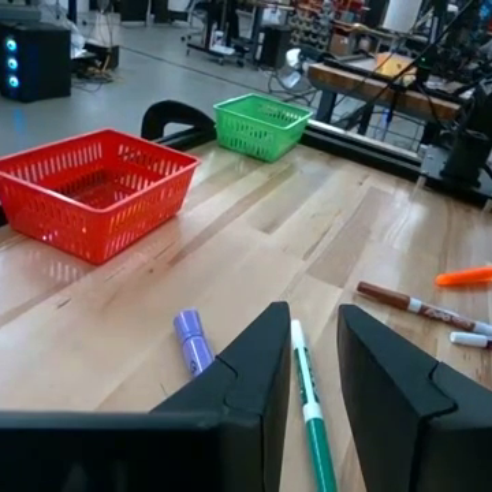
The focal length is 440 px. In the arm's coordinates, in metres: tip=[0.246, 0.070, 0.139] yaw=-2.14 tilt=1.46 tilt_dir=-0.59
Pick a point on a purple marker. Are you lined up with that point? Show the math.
Purple marker: at (189, 327)
Where the gripper would land if lowered straight down: below the picture
Offset right in the picture ≈ -0.046 m
Offset up in the picture ≈ 0.148 m
Picture right, in the arm's axes = (cos(yaw), sin(yaw)) = (cos(-2.14), sin(-2.14)) = (-0.539, -0.842)
Picture up, in the arm's axes = (-sin(yaw), cos(yaw)) = (0.842, -0.539)
Move = offset right * picture right + offset up * picture up = -0.046 * (-0.539, -0.842) + 0.148 * (0.842, -0.539) = (0.149, -0.041) m
Target = tip + move = (0.246, 0.070) + (0.149, -0.041) = (0.395, 0.029) m
Length of the move = sqrt(0.149^2 + (-0.041)^2) = 0.155 m
Lined up (within 0.02 m)? 0.155 >= 0.02, so no
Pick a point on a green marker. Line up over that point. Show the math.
Green marker: at (316, 431)
Where the gripper would land if lowered straight down: below the picture
Offset right in the picture ≈ 0.038 m
Offset up in the picture ≈ 0.087 m
Picture right, in the arm's axes = (cos(yaw), sin(yaw)) = (cos(-2.14), sin(-2.14)) = (-0.539, -0.842)
Picture up, in the arm's axes = (-sin(yaw), cos(yaw)) = (0.842, -0.539)
Move = offset right * picture right + offset up * picture up = 0.038 * (-0.539, -0.842) + 0.087 * (0.842, -0.539) = (0.053, -0.079) m
Target = tip + move = (0.246, 0.070) + (0.053, -0.079) = (0.299, -0.009) m
Length of the move = sqrt(0.053^2 + (-0.079)^2) = 0.095 m
Lined up before moving (within 0.02 m)? 0.095 >= 0.02, so no
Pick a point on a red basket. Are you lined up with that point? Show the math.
Red basket: at (92, 189)
Where the gripper would land if lowered straight down: below the picture
Offset right in the picture ≈ -0.182 m
Offset up in the picture ≈ 0.337 m
Picture right, in the arm's axes = (cos(yaw), sin(yaw)) = (cos(-2.14), sin(-2.14)) = (-0.539, -0.842)
Picture up, in the arm's axes = (-sin(yaw), cos(yaw)) = (0.842, -0.539)
Move = offset right * picture right + offset up * picture up = -0.182 * (-0.539, -0.842) + 0.337 * (0.842, -0.539) = (0.382, -0.028) m
Target = tip + move = (0.246, 0.070) + (0.382, -0.028) = (0.628, 0.042) m
Length of the move = sqrt(0.382^2 + (-0.028)^2) = 0.383 m
Lined up (within 0.02 m)? 0.383 >= 0.02, so no
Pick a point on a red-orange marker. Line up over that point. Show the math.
Red-orange marker: at (484, 274)
Where the gripper would land if lowered straight down: below the picture
Offset right in the picture ≈ 0.233 m
Offset up in the picture ≈ 0.317 m
Picture right, in the arm's axes = (cos(yaw), sin(yaw)) = (cos(-2.14), sin(-2.14)) = (-0.539, -0.842)
Picture up, in the arm's axes = (-sin(yaw), cos(yaw)) = (0.842, -0.539)
Move = offset right * picture right + offset up * picture up = 0.233 * (-0.539, -0.842) + 0.317 * (0.842, -0.539) = (0.141, -0.367) m
Target = tip + move = (0.246, 0.070) + (0.141, -0.367) = (0.387, -0.297) m
Length of the move = sqrt(0.141^2 + (-0.367)^2) = 0.393 m
Lined up before moving (within 0.02 m)? 0.393 >= 0.02, so no
